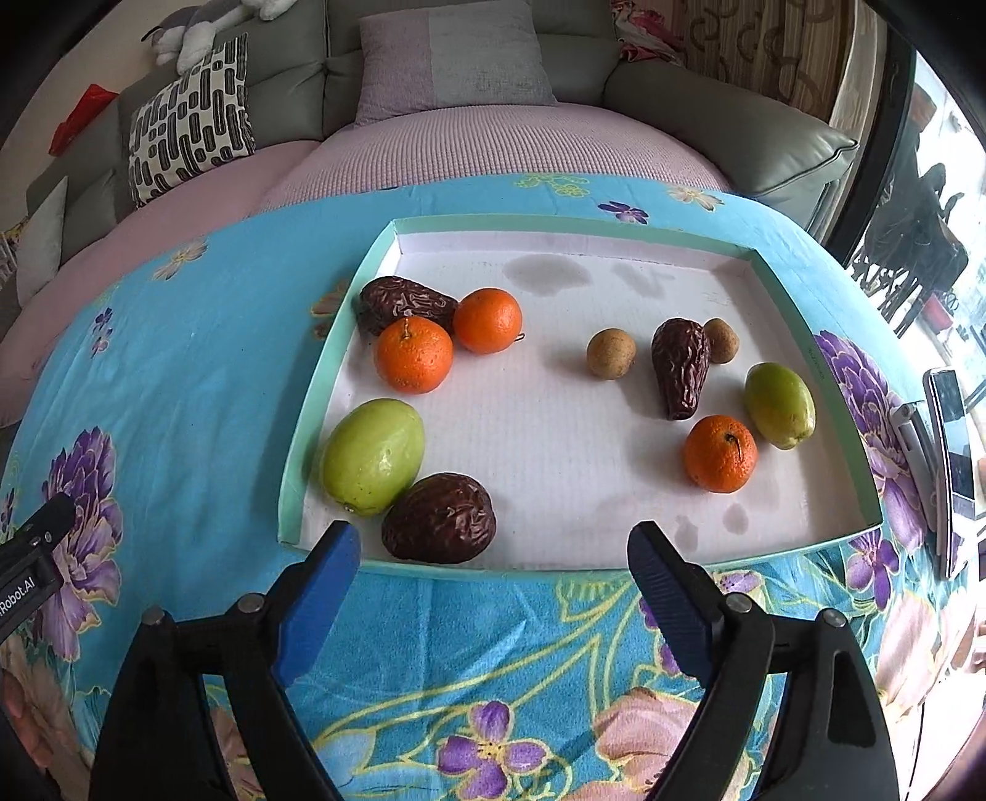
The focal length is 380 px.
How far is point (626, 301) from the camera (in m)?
0.228
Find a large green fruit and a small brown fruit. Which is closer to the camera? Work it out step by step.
Large green fruit: pixel (374, 451), depth ≈ 13.6 cm
Small brown fruit: pixel (611, 352), depth ≈ 17.8 cm
Comparison: 13.6 < 17.8
Closer to the camera: large green fruit
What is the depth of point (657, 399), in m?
0.186
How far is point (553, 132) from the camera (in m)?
0.426
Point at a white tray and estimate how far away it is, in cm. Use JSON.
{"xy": [577, 457], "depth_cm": 17.0}
